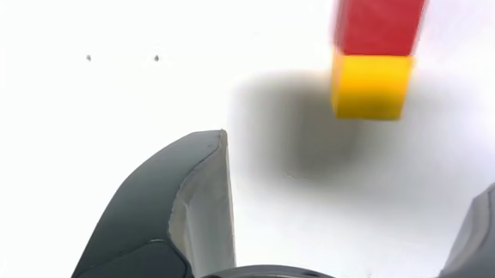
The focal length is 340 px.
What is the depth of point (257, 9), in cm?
23.2
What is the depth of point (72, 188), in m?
0.338
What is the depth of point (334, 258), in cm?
32.1
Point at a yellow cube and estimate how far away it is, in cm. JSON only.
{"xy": [368, 83], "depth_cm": 20.5}
